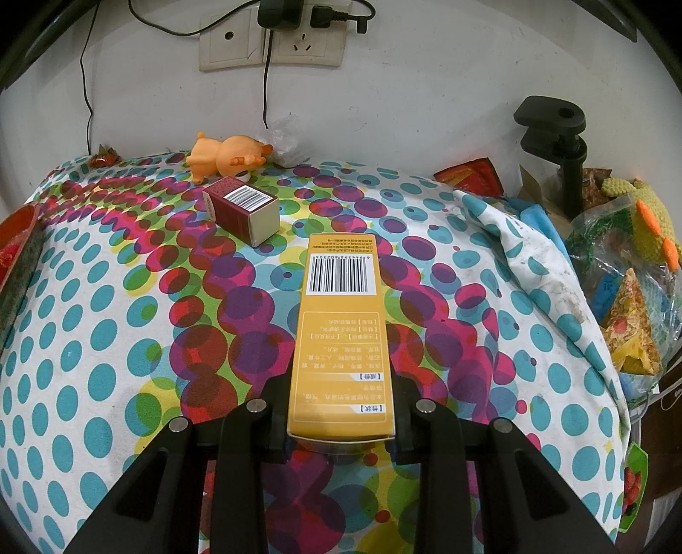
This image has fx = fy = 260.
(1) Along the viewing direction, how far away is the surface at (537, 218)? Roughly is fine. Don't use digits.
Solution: Nineteen centimetres
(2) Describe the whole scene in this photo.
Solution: A black gripper holds a yellow box with a barcode above a surface covered in a colourful dotted cloth. Behind it are a dark red and cream box and an orange toy, with a pale wall and power sockets at the back. On the right there are plastic bags, packets and a black clamp-like object.
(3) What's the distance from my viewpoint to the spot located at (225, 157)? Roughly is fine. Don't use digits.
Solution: Twenty centimetres
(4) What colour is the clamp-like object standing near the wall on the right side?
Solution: The clamp-like object is black.
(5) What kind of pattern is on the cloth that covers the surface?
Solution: Multicoloured dots on white
